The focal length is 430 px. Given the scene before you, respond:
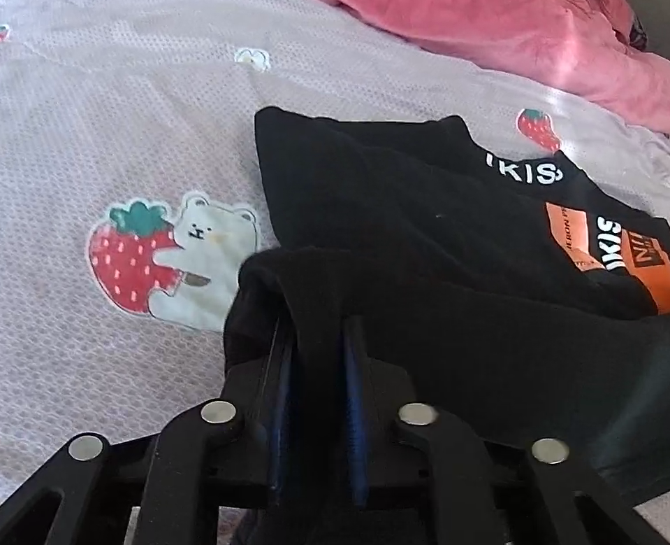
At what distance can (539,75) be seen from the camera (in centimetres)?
49.0

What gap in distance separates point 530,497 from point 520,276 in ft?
0.617

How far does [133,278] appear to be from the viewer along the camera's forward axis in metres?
0.186

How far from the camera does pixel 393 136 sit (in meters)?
0.300

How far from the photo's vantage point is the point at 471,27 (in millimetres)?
458

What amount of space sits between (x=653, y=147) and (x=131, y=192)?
2.444 ft

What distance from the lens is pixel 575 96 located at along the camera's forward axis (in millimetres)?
515

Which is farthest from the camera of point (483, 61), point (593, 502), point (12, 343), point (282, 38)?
point (483, 61)

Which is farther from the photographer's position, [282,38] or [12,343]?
[282,38]

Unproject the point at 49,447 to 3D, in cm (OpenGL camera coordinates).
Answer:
(-10.4, -6.8, -12.4)

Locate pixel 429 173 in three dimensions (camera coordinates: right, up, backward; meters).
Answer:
(0.062, 0.064, -0.274)

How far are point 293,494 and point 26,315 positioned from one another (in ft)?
0.466

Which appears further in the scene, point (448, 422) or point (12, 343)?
point (12, 343)

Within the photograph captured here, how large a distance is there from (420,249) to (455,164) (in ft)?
0.411

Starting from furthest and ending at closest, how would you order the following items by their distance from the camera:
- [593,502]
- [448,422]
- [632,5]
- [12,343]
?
[632,5]
[12,343]
[448,422]
[593,502]

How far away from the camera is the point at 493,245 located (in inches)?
9.49

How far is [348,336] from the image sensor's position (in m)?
0.105

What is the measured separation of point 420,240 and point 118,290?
0.150 metres

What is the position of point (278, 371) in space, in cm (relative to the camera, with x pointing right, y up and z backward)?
(-1.2, -2.2, -9.3)

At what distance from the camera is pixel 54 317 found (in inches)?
6.26

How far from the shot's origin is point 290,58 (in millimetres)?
360

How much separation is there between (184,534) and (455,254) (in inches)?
7.83
